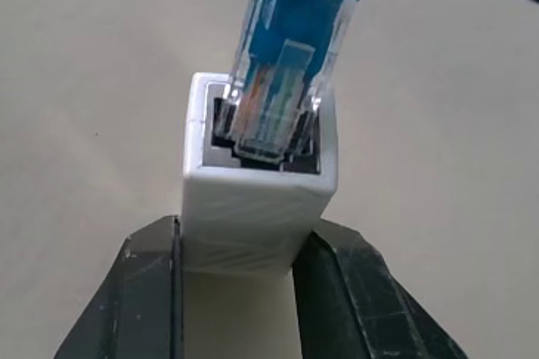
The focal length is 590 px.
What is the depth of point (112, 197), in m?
0.109
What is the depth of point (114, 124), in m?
0.113
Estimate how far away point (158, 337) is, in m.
0.068
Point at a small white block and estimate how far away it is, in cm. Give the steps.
Pixel: (245, 223)
Edge pixels: (184, 171), (335, 181)
Span in the image = sqrt((335 - 184)**2 + (181 - 171)**2) = 151 px
True span ~ 2.0 cm
Depth = focal length * true span / span in the image = 590 * 2.0 / 151 = 7.8 cm
